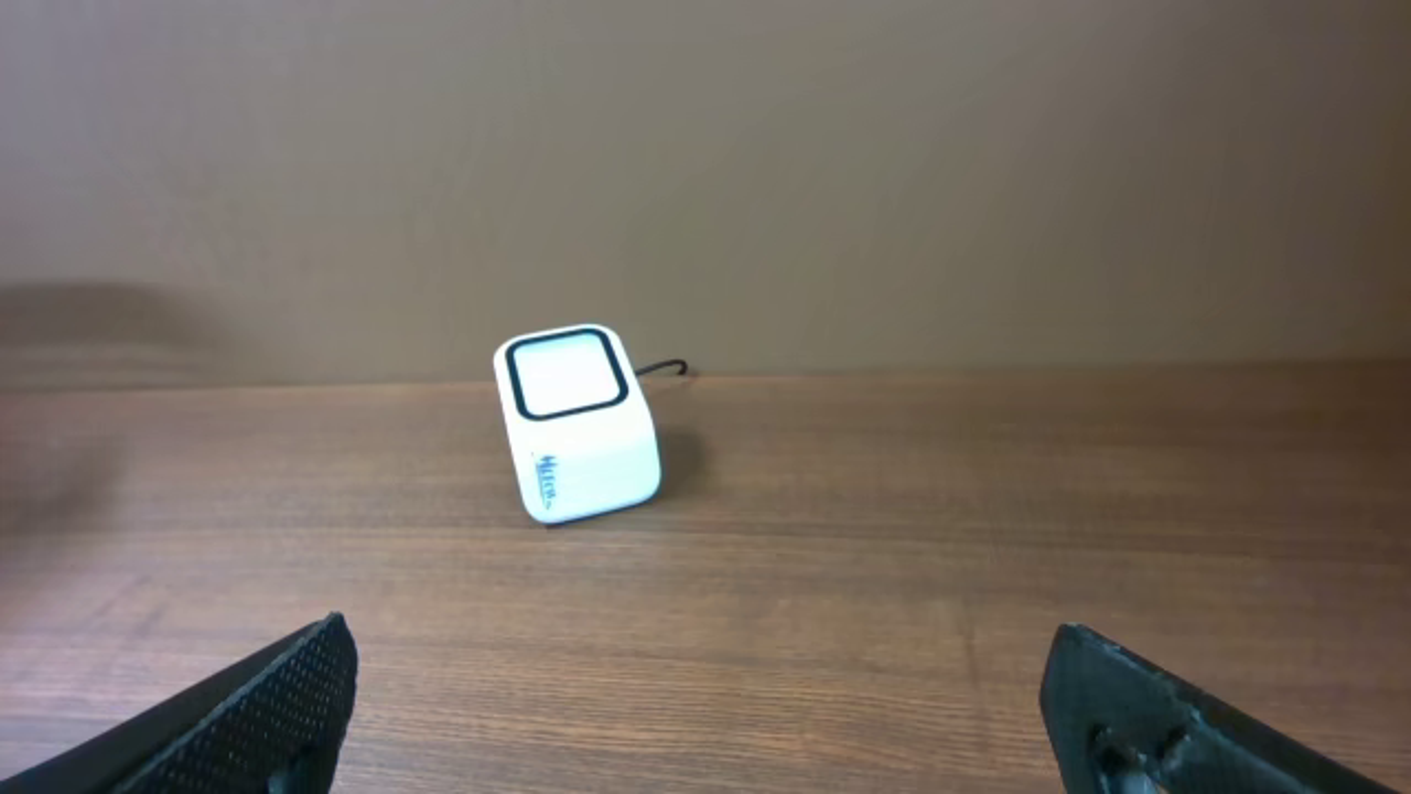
Prompt: Looking at the picture, what's the actual width of the white cube scanner? Measure in inches. Round it.
Response: 3 inches

Prompt: what depth is the white cube scanner at
Measure in inches. Round it.
Response: 17 inches

